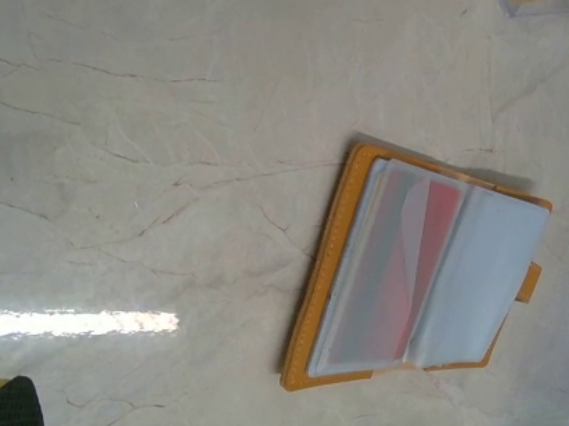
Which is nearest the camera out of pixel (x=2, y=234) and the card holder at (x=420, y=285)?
Pixel (x=2, y=234).
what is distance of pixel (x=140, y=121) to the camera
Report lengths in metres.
Approx. 0.156 m.
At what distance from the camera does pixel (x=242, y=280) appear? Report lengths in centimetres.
Approx. 19.8 cm.
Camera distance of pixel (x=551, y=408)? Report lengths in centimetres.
Approx. 45.7 cm.
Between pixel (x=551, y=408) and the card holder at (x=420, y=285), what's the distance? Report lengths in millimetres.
Approx. 296 mm.
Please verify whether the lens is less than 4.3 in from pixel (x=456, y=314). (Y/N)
N.
